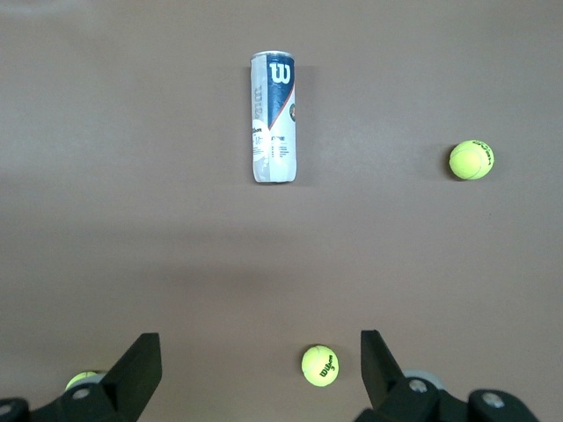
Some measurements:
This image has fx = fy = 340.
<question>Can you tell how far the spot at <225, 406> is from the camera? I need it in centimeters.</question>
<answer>68.4 centimeters</answer>
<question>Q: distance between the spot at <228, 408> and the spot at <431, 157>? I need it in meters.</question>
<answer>0.627 meters</answer>
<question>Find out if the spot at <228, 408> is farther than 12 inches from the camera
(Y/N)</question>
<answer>Y</answer>
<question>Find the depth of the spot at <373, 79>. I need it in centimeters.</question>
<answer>59.9 centimeters</answer>
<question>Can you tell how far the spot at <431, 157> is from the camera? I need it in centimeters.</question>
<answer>60.7 centimeters</answer>
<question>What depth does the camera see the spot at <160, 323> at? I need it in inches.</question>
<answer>26.5 inches</answer>
